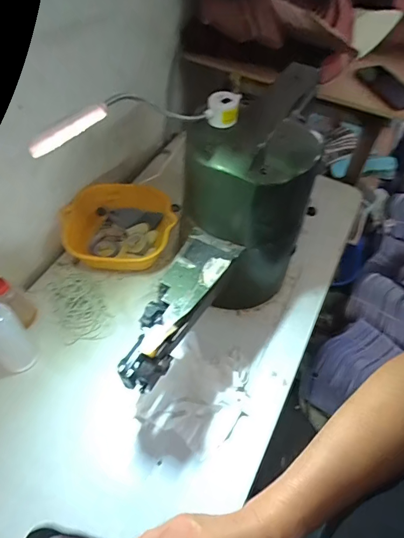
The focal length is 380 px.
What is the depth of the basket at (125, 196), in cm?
78.0
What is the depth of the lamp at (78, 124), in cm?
42.9
